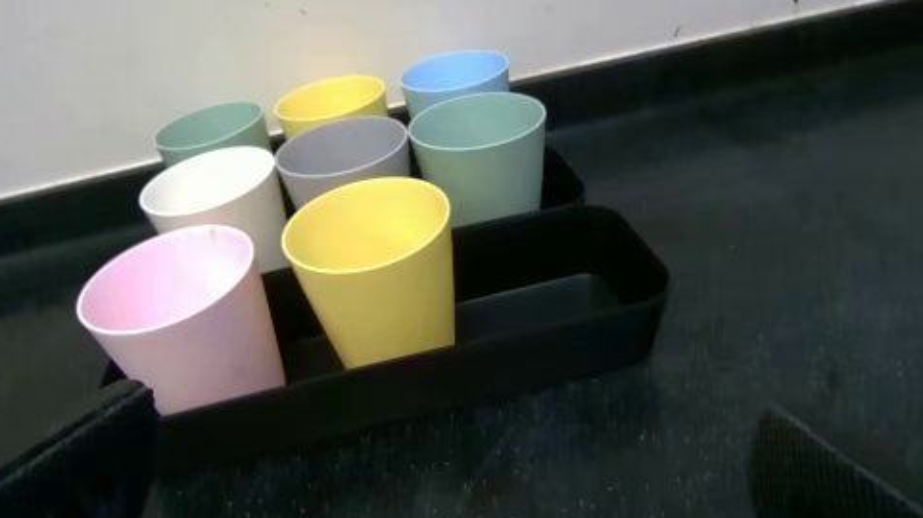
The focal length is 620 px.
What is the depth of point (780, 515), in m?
0.088
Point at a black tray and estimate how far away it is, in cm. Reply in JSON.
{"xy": [559, 273], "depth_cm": 34.5}
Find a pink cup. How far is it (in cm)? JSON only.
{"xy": [158, 284], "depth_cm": 28.5}
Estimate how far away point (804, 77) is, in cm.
51.4
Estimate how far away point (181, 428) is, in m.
0.264
